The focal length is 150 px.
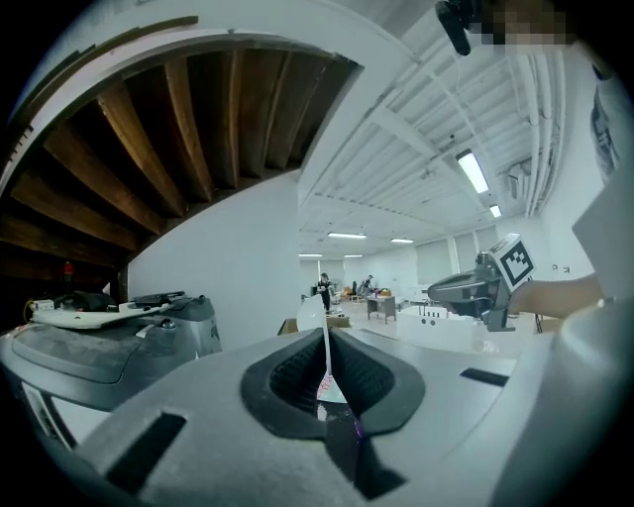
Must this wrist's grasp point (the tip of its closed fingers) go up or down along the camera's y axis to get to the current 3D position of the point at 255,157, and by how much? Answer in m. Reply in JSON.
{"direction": "up", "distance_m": 0.891}

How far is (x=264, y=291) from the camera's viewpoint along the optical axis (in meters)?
1.35

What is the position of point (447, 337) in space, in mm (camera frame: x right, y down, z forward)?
(2162, 1447, 1954)

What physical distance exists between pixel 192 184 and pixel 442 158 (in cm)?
250.6

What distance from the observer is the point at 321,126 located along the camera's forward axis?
1.11m

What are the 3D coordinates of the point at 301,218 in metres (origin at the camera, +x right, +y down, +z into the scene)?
(-0.477, -0.816, 3.334)

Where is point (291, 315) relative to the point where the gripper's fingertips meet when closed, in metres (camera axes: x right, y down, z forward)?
(-0.322, 0.572, 1.334)

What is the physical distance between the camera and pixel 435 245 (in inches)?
195.99

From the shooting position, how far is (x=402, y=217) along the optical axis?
134.63 inches

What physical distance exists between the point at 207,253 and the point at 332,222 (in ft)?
9.62

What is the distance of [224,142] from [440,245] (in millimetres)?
6534

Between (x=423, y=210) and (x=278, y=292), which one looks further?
(x=423, y=210)

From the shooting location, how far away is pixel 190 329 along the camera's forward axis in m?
0.63

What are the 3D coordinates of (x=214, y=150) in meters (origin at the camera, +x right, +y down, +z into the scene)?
(-0.748, -0.722, 0.778)

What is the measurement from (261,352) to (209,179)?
1468 millimetres

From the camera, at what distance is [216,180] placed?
1.09 meters

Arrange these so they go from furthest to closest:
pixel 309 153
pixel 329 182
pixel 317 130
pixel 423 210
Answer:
pixel 423 210 > pixel 329 182 > pixel 309 153 > pixel 317 130

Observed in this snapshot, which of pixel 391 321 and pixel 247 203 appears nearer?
pixel 247 203

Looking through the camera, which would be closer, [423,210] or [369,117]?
[369,117]

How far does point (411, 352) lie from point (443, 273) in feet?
20.54

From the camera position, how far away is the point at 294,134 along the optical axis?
1067 millimetres

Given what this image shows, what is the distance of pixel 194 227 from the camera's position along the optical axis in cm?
110.5

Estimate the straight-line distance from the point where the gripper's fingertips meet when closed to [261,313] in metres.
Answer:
1.41

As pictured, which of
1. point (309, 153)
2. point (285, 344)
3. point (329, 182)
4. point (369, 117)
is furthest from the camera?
point (329, 182)

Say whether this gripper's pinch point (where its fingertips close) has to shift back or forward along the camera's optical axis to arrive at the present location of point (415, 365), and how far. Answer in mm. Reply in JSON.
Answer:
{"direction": "back", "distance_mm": 57}

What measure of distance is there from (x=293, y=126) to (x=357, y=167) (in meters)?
1.12

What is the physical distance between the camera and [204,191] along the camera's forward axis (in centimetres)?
99.2
